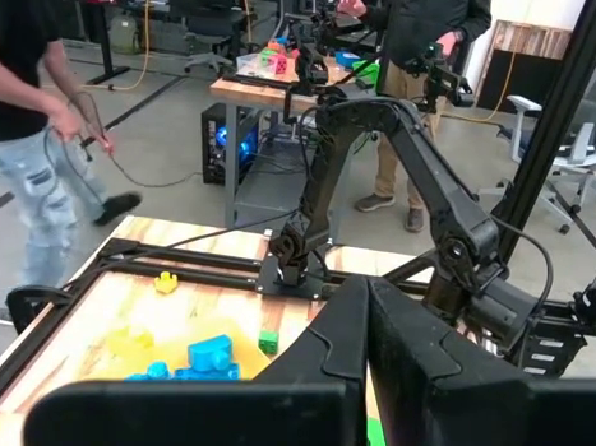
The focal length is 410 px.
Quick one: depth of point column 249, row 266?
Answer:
Approximately 85.3cm.
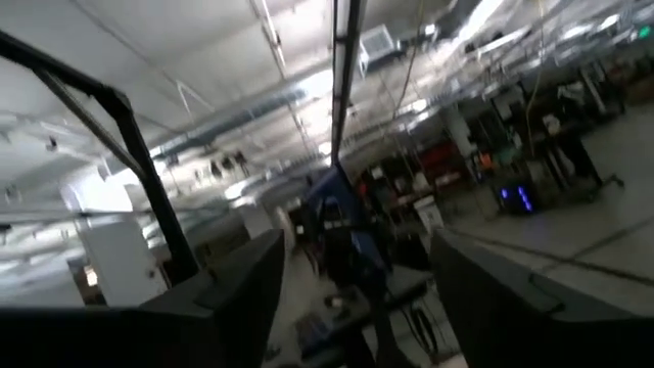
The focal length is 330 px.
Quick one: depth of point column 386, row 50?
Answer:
Approximately 349.1cm.
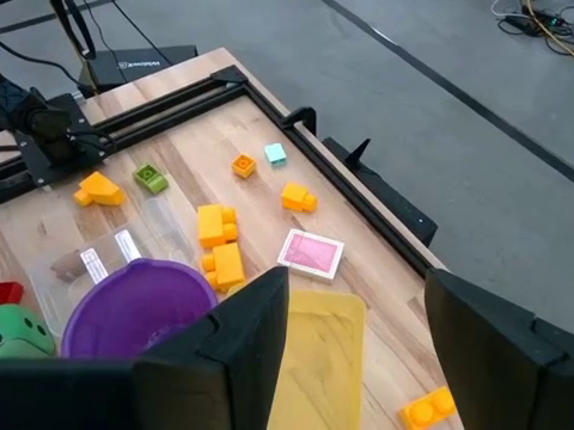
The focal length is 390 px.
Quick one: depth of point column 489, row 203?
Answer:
Approximately 171.9cm.
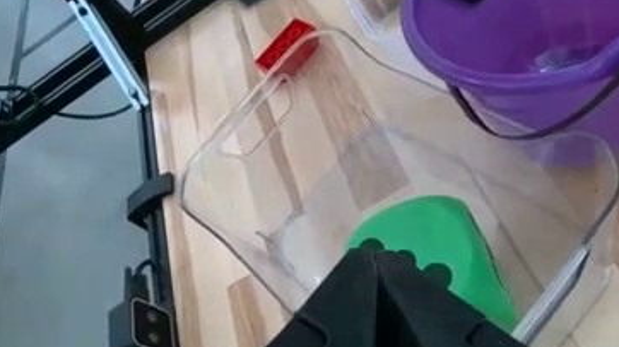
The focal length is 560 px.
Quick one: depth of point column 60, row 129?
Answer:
Approximately 265.6cm.
